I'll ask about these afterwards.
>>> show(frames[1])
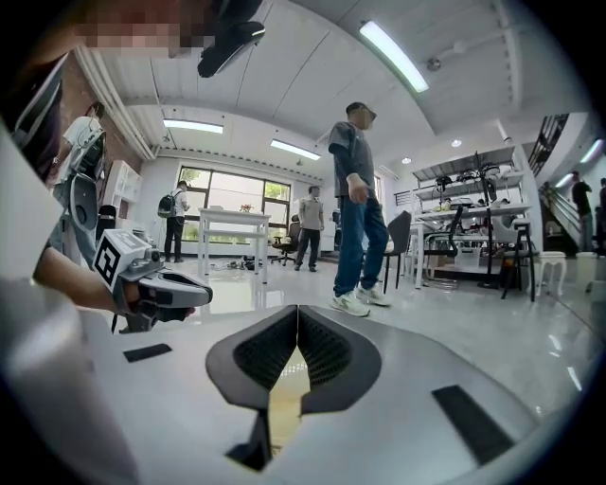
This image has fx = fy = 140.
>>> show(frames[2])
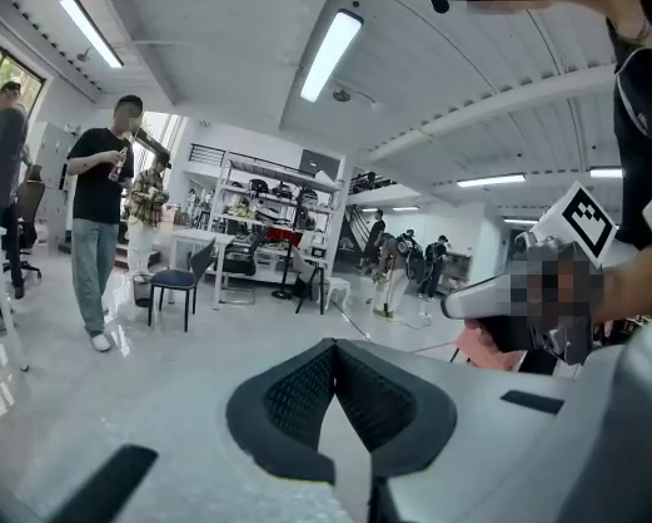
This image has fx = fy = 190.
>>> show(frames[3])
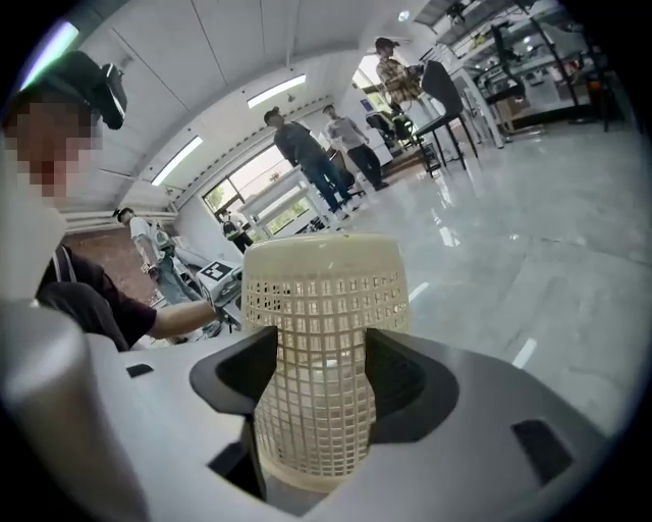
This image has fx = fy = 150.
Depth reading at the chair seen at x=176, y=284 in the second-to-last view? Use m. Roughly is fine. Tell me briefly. Close to 1.3 meters.
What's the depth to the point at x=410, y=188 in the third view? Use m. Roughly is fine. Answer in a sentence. I'd say 1.3 meters.
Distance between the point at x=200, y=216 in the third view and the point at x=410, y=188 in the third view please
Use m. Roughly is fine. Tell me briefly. ~5.0 meters
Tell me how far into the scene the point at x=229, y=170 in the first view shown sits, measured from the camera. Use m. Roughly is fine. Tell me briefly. Around 3.9 meters.
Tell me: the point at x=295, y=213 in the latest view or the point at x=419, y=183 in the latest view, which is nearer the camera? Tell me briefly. The point at x=419, y=183 in the latest view, I think.
